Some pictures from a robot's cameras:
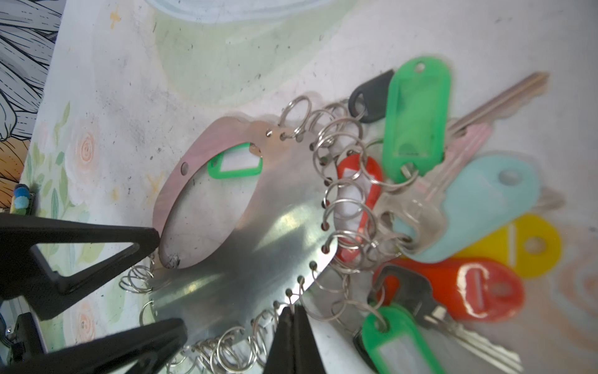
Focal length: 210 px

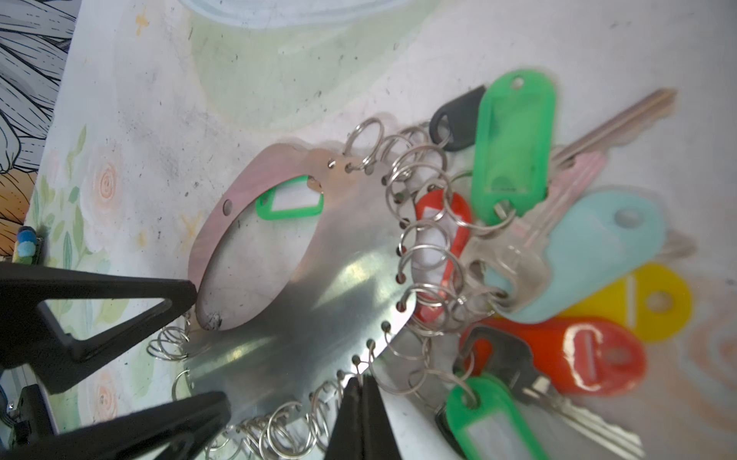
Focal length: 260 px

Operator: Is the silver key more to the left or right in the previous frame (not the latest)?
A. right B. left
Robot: A.
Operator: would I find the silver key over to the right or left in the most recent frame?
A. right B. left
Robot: A.
